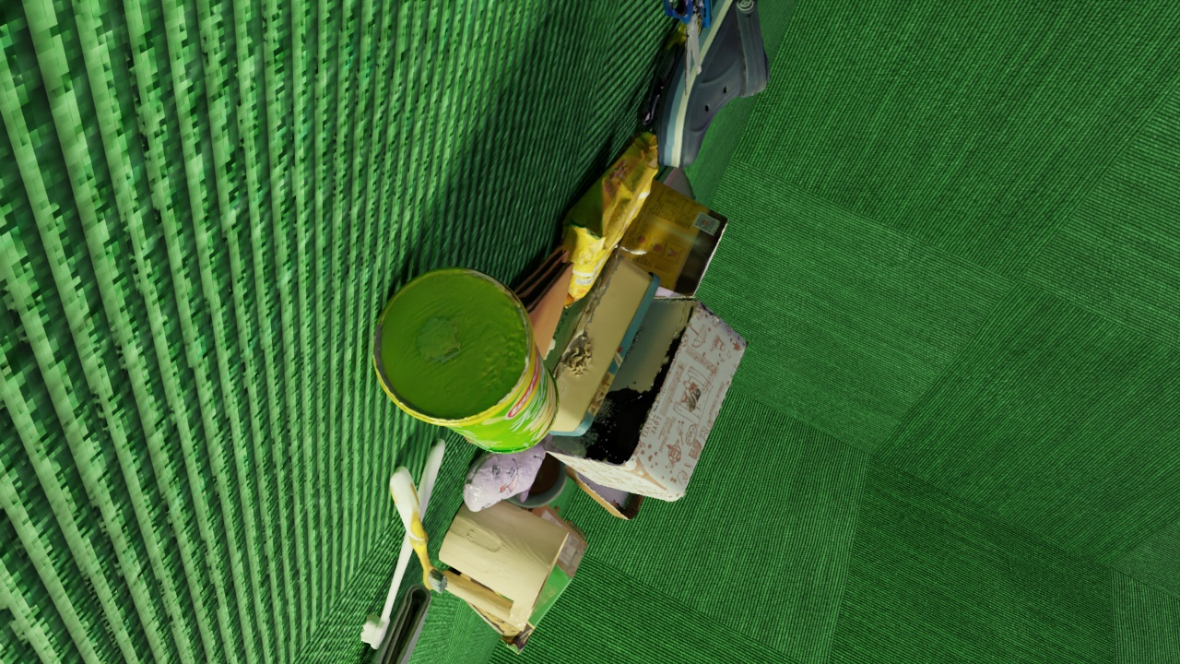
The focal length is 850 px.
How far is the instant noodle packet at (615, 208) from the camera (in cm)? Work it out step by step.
Edges: (657, 150), (567, 293)
True span ≈ 14.0 cm
Apparent span = √((657 − 567)² + (293 − 150)²) = 169 px
Distance from the camera = focal length × true span ÷ apparent span = 850 × 14.0 ÷ 169 = 70.4 cm
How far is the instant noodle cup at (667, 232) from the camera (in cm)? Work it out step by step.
Edges: (703, 205), (660, 287)
True span ≈ 9.9 cm
Apparent span = √((703 − 660)² + (287 − 205)²) = 93 px
Distance from the camera = focal length × true span ÷ apparent span = 850 × 9.9 ÷ 93 = 90.5 cm
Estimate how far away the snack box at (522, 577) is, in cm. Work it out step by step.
Edges: (554, 509), (477, 614)
True span ≈ 14.2 cm
Apparent span = √((554 − 477)² + (614 − 509)²) = 130 px
Distance from the camera = focal length × true span ÷ apparent span = 850 × 14.2 ÷ 130 = 92.8 cm
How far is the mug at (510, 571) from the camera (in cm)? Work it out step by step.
Edges: (447, 530), (548, 577)
True span ≈ 11.0 cm
Apparent span = √((548 − 447)² + (577 − 530)²) = 111 px
Distance from the camera = focal length × true span ÷ apparent span = 850 × 11.0 ÷ 111 = 84.2 cm
